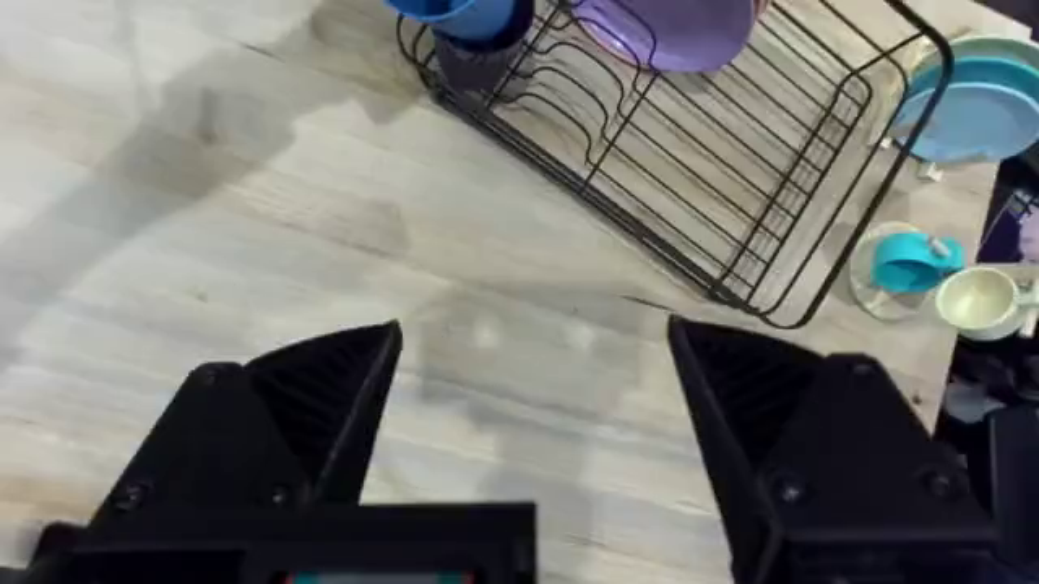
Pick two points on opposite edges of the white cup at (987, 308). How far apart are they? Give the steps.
Physical span ≈ 5.8 cm
Edges: (987, 268), (987, 339)
Span in pixels = 339 - 268 = 71 px
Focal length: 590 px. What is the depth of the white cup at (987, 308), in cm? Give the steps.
Depth = focal length · physical span / span in pixels = 590 · 5.8 / 71 = 48.2 cm
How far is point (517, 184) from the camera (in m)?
0.535
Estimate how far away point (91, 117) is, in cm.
47.4
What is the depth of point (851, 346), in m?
0.593
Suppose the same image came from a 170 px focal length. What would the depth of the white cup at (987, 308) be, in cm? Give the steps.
Depth = focal length · physical span / span in pixels = 170 · 5.8 / 71 = 13.9 cm
